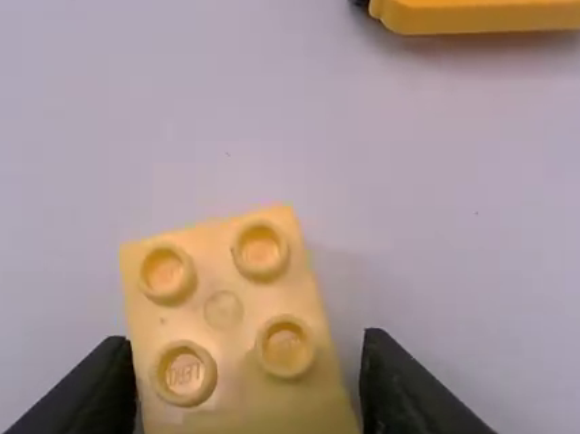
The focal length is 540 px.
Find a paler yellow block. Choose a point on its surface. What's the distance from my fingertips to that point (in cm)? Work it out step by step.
Where the fingertips would meet: at (244, 364), depth ≈ 9.5 cm
Paler yellow block: at (246, 406), depth ≈ 8.0 cm
Forward = object depth - fingertip depth = 8.0 - 9.5 = -1.5 cm
Right of the fingertips ≈ 0.0 cm
Down from the fingertips ≈ 0.1 cm
Total distance = √(forward² + right² + down²) = √((-1.5)² + 0.0² + 0.1²) = 1.5 cm
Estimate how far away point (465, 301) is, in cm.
10.5
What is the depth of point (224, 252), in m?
0.090
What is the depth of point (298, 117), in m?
0.124
